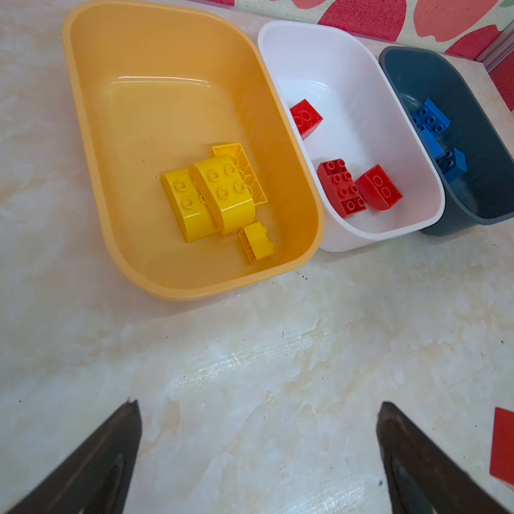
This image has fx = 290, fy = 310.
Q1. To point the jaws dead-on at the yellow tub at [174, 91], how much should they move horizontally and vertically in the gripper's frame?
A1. Shift 8.5cm left and 9.2cm up.

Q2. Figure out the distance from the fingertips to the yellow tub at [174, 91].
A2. 30.9cm from the fingertips.

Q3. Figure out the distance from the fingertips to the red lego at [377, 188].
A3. 30.6cm from the fingertips.

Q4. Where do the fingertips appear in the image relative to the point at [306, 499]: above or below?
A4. The fingertips appear above the point at [306, 499] in the image.

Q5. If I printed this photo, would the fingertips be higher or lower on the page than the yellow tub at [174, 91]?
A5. The fingertips are lower in the photo.

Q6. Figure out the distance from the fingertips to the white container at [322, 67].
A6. 39.7cm from the fingertips.

